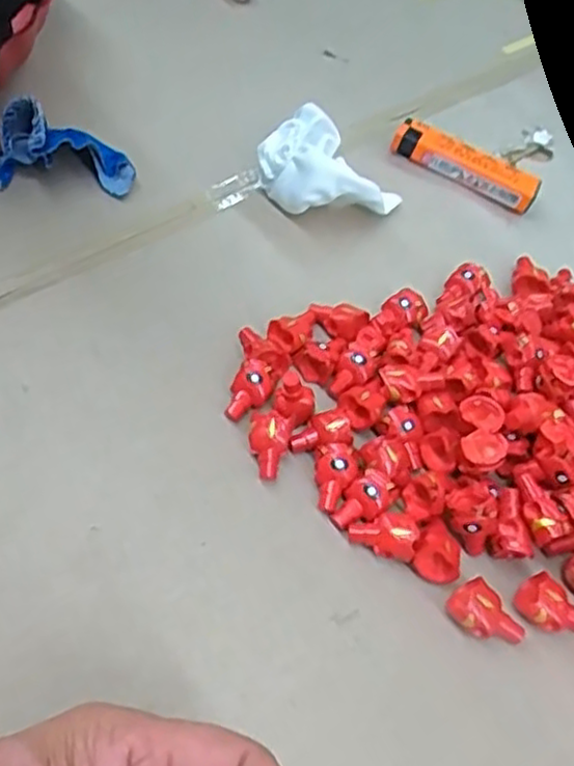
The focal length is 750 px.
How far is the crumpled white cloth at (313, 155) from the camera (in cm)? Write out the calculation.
Edges: (296, 111), (388, 215)
Physical size ≈ 6.9 cm
Size in the image = sqrt((388 - 296)^2 + (215 - 111)^2) = 139 px
Depth = focal length * physical size / size in the image = 750 * 6.9 / 139 = 37.2 cm
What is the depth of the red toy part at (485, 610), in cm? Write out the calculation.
Edges: (461, 584), (518, 643)
Physical size ≈ 2.9 cm
Size in the image = sqrt((518 - 461)^2 + (643 - 584)^2) = 82 px
Depth = focal length * physical size / size in the image = 750 * 2.9 / 82 = 26.5 cm
